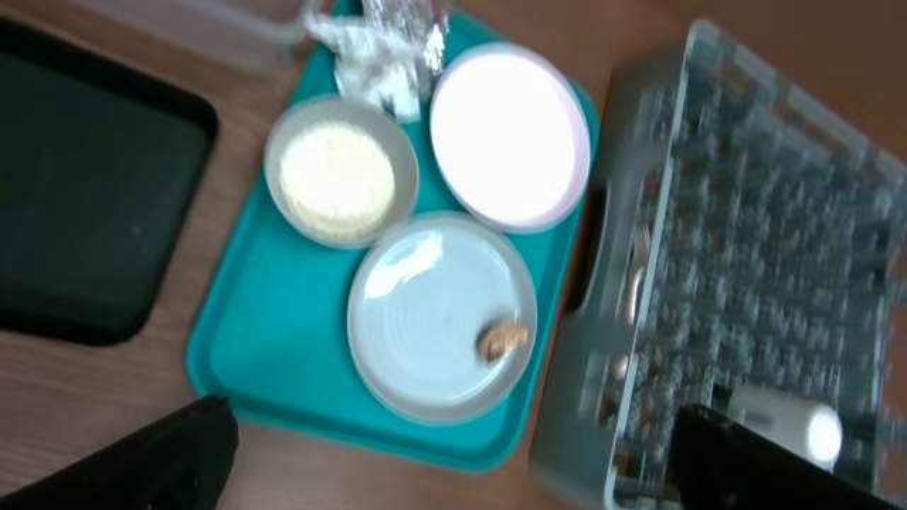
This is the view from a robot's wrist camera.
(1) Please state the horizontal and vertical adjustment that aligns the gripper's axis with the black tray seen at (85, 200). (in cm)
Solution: 26.6 cm left; 3.6 cm down.
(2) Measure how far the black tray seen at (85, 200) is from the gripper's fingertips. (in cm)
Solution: ~36.1 cm.
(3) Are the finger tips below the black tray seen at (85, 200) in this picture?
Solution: Yes.
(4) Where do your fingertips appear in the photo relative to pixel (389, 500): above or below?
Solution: Above.
